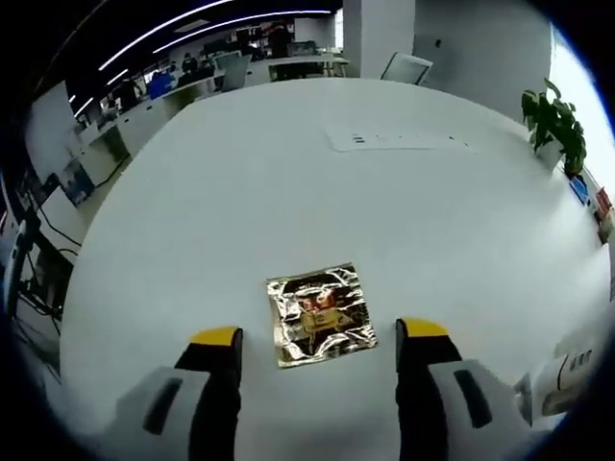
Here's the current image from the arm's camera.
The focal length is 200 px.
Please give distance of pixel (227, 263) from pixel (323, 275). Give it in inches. 3.1 in.
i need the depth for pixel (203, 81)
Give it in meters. 1.443 m.
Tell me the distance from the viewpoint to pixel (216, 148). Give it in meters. 0.288 m.
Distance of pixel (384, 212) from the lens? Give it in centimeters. 18.4 cm.
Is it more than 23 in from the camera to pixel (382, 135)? No.
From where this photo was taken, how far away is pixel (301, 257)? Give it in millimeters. 159 mm.
